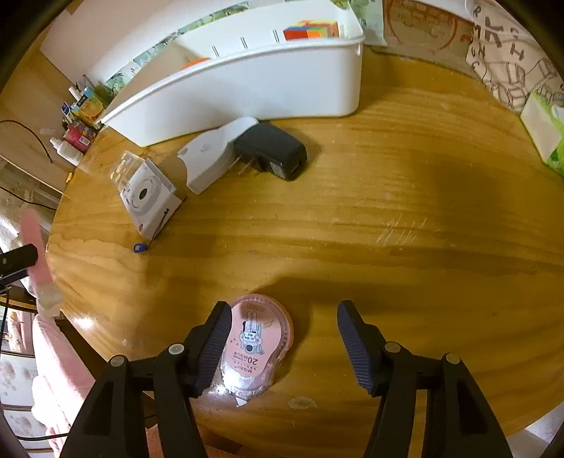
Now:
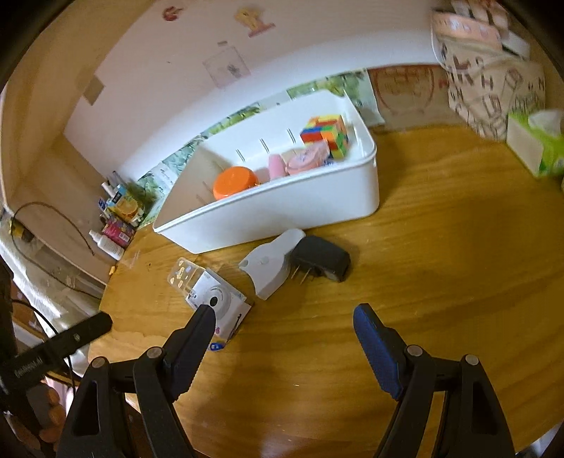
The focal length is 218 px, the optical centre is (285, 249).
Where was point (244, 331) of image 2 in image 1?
[170, 231]
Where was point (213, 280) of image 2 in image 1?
[149, 171]
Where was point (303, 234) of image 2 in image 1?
[256, 122]
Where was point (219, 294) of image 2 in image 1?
[150, 185]
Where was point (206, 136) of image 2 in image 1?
[183, 32]
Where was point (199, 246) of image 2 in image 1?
[145, 135]
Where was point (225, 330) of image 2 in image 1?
[149, 228]
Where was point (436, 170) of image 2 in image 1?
[434, 100]
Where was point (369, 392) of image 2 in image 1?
[302, 330]
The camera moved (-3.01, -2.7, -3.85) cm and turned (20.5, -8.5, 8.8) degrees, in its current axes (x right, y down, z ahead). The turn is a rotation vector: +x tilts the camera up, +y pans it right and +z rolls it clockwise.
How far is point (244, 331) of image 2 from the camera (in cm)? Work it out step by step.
Same point in image 1: (170, 231)
Lens distortion: too large to triangulate
Depth by eye ≈ 22.9 cm
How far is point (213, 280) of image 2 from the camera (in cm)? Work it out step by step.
Same point in image 1: (149, 171)
Lens distortion: too large to triangulate
Depth by eye ≈ 26.4 cm
